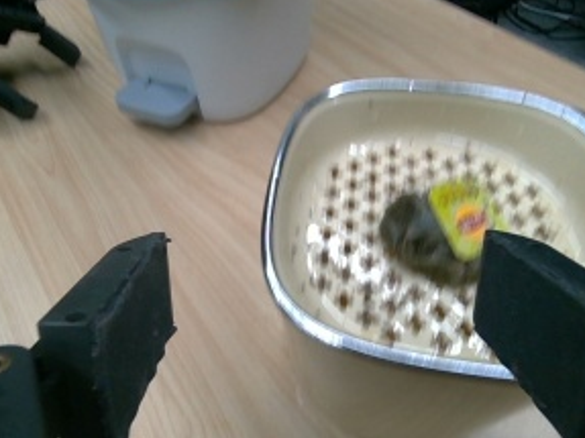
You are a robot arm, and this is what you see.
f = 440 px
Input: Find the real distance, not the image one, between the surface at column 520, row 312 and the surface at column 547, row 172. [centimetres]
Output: ~15.2 centimetres
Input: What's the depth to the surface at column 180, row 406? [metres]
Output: 0.250 metres or so.
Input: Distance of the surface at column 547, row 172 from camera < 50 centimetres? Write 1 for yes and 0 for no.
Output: 1
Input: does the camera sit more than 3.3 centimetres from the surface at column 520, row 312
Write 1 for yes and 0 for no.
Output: 1
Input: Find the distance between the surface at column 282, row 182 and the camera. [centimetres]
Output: The camera is 18.2 centimetres from the surface at column 282, row 182.
